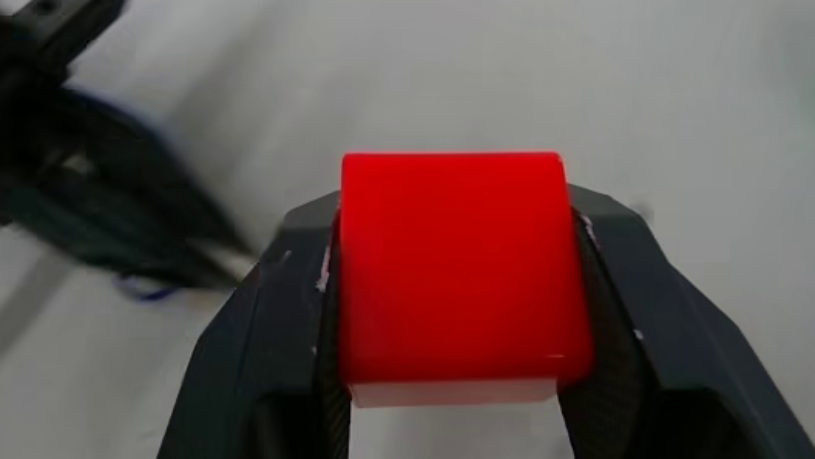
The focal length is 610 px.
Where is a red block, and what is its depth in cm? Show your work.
Pixel: (456, 263)
Endpoints: (464, 154), (467, 387)
Apparent size = √((467 - 464)² + (387 - 154)²) = 233 px
Real size ≈ 3.1 cm
Distance from the camera = focal length × real size / apparent size = 610 × 3.1 / 233 = 8.1 cm
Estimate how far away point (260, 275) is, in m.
0.069
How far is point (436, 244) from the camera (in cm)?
7.7
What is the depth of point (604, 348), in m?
0.068
